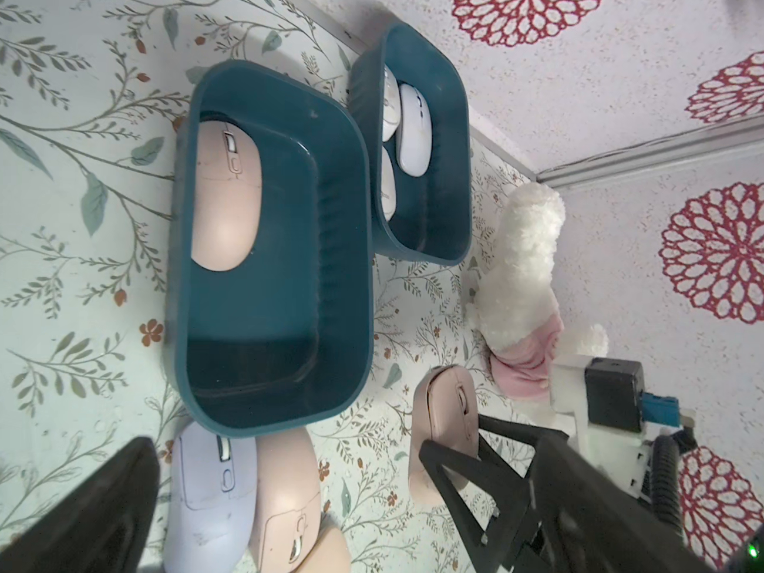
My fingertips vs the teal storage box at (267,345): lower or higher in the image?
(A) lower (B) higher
A
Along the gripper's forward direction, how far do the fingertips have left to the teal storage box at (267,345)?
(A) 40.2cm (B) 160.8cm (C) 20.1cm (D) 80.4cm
C
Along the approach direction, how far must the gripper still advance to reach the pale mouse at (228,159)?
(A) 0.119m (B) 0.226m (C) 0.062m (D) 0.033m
B
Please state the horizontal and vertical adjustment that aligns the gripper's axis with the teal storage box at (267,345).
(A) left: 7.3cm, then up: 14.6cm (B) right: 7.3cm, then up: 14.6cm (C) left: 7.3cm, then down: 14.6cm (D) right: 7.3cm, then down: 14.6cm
C
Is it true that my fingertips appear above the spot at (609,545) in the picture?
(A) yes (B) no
A
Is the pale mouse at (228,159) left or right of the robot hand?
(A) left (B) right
A
